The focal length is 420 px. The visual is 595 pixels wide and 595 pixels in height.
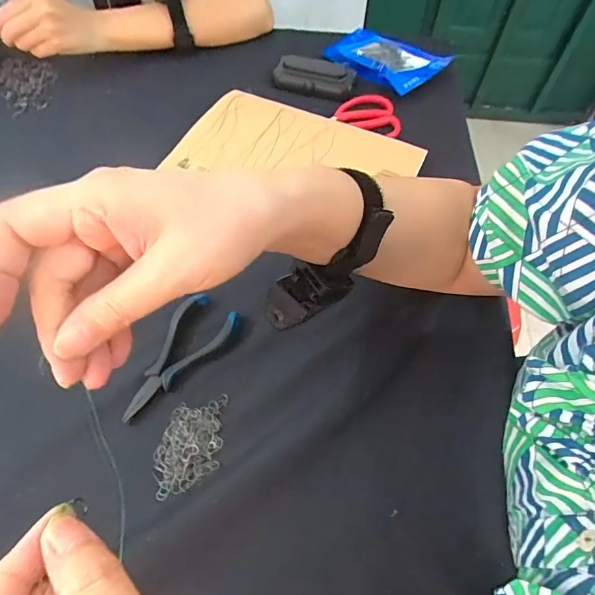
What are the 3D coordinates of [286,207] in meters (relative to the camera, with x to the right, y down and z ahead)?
(-0.005, -0.045, 0.212)

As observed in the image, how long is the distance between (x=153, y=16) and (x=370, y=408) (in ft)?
1.865

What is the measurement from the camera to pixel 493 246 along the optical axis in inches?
11.33

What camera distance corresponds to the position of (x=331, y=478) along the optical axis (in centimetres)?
32.0

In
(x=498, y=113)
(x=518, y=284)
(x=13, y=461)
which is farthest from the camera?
(x=498, y=113)

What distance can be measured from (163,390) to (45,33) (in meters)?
0.475

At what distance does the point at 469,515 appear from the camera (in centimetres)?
29.2

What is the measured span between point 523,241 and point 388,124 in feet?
1.006

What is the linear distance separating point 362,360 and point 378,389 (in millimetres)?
29

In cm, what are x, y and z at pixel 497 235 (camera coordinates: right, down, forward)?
(13.4, -4.2, 28.4)

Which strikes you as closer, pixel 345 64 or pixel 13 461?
pixel 13 461

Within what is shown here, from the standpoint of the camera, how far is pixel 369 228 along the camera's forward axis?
0.862ft

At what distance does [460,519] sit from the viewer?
0.292 m

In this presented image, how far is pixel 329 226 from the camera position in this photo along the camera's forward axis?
0.242m

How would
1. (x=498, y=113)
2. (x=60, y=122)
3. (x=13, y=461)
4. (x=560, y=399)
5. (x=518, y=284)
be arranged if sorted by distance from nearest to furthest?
(x=560, y=399) → (x=518, y=284) → (x=13, y=461) → (x=60, y=122) → (x=498, y=113)

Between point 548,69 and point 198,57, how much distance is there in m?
1.391

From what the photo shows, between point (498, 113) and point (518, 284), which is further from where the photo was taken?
point (498, 113)

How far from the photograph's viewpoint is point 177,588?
0.903ft

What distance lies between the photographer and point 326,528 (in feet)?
0.991

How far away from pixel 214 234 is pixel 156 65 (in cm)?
53.3

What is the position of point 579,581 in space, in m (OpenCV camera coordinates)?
(0.133, 0.135, 0.199)

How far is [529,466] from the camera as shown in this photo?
0.248 meters

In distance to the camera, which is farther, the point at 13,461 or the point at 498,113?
the point at 498,113
